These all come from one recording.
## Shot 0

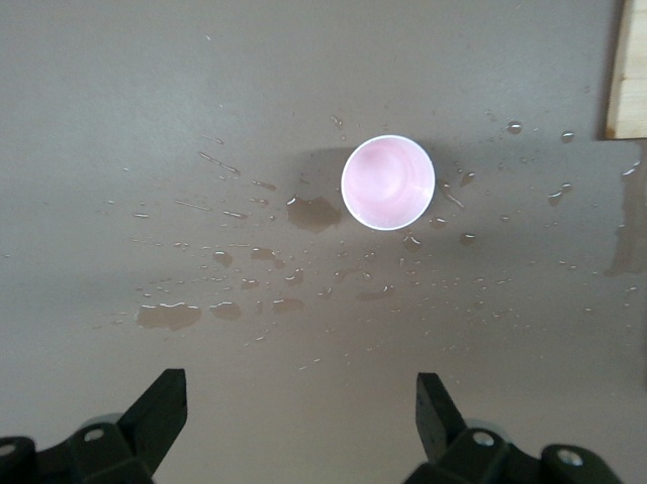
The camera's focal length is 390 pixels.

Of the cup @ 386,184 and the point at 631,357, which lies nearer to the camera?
the cup @ 386,184
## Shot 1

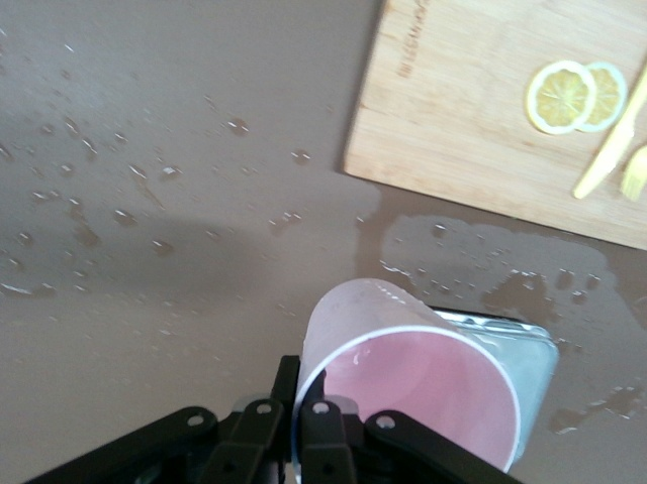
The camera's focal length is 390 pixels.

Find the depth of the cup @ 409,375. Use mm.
about 190 millimeters
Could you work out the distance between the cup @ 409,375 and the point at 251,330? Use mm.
about 205 millimeters
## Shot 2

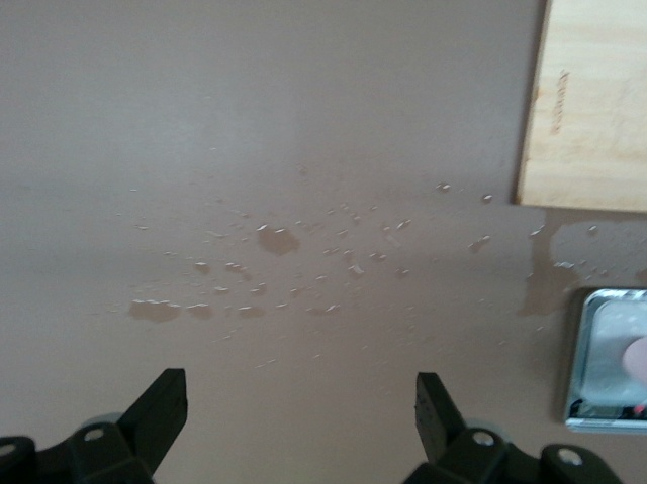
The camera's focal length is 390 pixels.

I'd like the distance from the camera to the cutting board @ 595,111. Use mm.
about 448 millimeters
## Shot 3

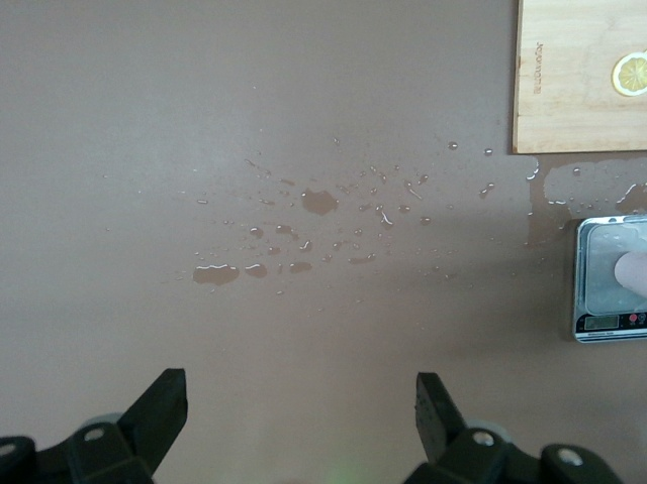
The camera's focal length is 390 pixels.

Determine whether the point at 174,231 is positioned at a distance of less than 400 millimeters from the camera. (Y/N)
N
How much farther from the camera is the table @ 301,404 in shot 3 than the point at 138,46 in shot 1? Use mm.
372 millimeters
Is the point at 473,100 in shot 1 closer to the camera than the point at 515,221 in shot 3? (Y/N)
Y
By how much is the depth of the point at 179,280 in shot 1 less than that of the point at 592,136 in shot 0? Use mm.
52 millimeters
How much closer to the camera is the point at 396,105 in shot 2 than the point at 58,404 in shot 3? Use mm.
190 millimeters
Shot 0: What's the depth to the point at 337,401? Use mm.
about 473 millimeters
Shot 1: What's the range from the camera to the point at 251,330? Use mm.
about 362 millimeters
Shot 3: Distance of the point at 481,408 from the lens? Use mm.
about 669 millimeters
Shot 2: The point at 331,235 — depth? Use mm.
about 503 millimeters
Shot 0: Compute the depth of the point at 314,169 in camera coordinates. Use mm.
about 397 millimeters
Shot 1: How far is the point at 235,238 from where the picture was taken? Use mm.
about 338 millimeters
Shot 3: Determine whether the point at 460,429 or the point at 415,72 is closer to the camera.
the point at 460,429
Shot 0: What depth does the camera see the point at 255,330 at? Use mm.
about 445 millimeters
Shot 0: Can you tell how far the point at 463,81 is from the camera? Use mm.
about 376 millimeters
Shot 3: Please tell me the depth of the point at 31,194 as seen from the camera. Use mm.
about 593 millimeters
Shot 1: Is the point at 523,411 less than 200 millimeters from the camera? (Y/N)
N
